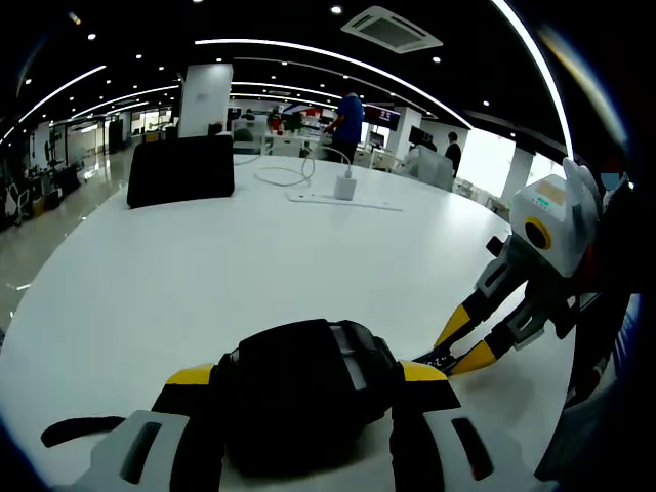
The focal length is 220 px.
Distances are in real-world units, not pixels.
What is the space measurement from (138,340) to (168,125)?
640.1cm

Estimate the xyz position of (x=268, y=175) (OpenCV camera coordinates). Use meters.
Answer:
(-0.130, -0.232, 0.565)

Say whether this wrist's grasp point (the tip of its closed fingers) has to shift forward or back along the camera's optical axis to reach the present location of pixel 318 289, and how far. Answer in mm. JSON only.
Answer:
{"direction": "forward", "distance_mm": 107}

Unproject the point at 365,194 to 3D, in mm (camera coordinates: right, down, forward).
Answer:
(139, -179, 572)

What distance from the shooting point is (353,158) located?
113.96 inches

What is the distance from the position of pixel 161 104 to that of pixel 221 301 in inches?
263.82

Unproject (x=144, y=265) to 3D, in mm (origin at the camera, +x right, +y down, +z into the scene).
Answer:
(-195, 8, 193)

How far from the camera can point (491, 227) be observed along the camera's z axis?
0.731m

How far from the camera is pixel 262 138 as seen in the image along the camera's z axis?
2505 mm

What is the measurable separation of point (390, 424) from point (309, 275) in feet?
0.556

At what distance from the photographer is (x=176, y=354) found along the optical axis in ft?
0.424

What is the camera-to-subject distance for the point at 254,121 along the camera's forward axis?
7.800ft

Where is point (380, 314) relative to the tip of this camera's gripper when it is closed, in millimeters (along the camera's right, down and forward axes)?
(62, -4, 91)

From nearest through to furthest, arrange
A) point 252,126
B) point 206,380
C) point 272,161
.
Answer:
point 206,380, point 272,161, point 252,126

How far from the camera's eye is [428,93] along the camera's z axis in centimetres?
348.7

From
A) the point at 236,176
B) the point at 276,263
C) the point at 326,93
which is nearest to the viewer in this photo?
the point at 276,263

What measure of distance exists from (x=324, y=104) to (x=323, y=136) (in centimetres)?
383.6

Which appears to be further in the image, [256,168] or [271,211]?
[256,168]

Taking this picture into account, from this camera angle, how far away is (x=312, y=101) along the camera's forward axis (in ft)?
17.430

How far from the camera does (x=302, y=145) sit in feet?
9.873

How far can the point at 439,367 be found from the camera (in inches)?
5.73

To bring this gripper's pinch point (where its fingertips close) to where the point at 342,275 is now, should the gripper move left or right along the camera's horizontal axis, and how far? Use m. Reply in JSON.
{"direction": "right", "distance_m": 0.028}

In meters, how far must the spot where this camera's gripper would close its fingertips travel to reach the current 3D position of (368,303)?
0.114

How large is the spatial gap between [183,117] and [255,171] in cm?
553.1

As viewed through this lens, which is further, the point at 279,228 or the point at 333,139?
the point at 333,139

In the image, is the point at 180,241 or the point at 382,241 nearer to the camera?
the point at 180,241

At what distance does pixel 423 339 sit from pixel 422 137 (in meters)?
4.872
